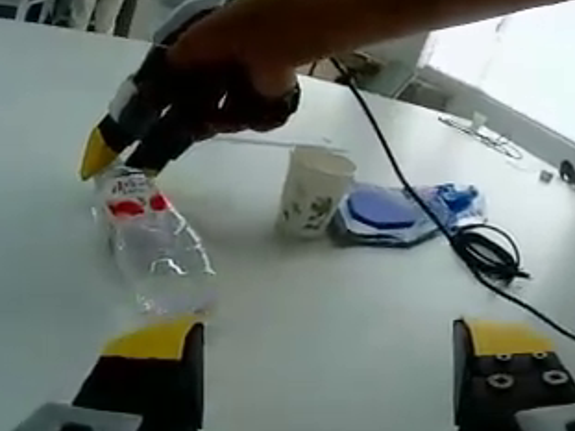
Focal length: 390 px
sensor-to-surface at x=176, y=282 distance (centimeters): 23.7
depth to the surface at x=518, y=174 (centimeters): 112.1
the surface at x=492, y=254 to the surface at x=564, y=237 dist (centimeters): 36.1
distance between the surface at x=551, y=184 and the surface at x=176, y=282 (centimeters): 146.0
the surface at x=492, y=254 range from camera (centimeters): 51.2
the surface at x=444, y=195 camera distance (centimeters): 57.6
